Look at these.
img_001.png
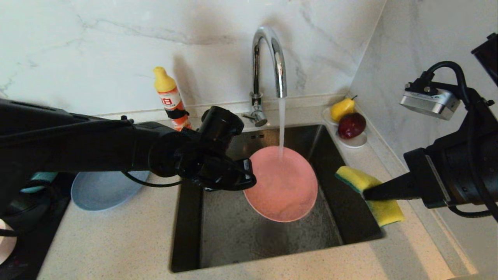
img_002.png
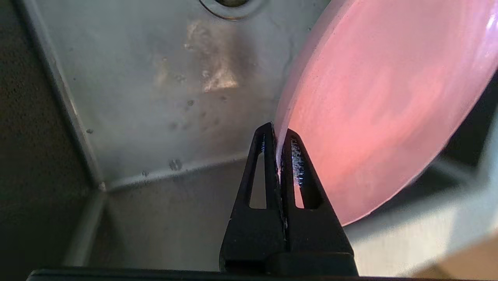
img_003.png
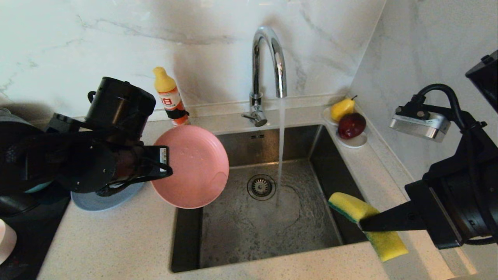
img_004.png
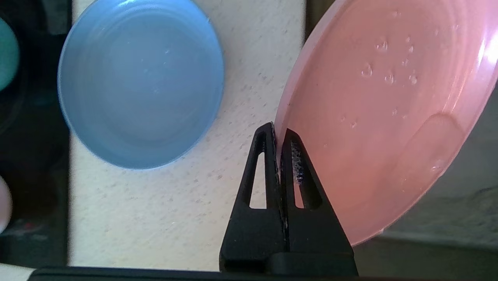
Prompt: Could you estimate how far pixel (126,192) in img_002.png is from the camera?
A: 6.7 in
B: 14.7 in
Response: B

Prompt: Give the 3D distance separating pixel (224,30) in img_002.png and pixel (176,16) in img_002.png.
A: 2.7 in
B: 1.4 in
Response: A

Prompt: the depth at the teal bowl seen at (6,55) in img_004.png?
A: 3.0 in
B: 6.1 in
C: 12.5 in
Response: C

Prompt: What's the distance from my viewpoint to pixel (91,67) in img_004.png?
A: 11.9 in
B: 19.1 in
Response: A

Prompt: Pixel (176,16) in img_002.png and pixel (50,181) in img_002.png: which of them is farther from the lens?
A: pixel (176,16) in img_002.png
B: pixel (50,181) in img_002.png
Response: A

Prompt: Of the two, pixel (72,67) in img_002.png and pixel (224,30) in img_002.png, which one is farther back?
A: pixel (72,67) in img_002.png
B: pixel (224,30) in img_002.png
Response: B

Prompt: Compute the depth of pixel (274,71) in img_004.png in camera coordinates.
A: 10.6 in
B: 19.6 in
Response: A

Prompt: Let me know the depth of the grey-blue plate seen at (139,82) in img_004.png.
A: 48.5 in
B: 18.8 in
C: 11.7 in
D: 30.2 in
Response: C

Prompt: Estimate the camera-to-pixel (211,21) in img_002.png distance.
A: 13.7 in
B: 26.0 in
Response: A

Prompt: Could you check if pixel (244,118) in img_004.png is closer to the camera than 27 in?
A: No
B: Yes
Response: B

